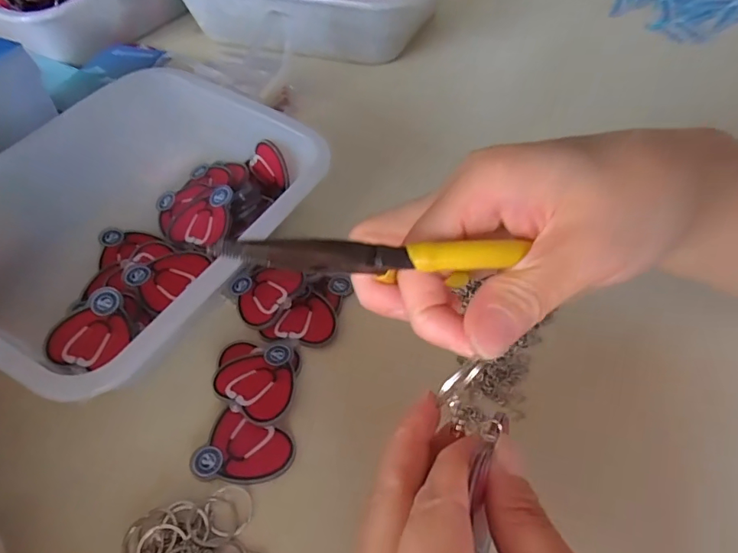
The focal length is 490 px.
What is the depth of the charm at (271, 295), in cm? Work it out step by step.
Opposite edges: (230, 288), (303, 288)
Physical size ≈ 5.0 cm
Size in pixels = 303 − 230 = 73 px
Distance from the camera = focal length × physical size ÷ size in pixels = 490 × 5.0 ÷ 73 = 33.6 cm
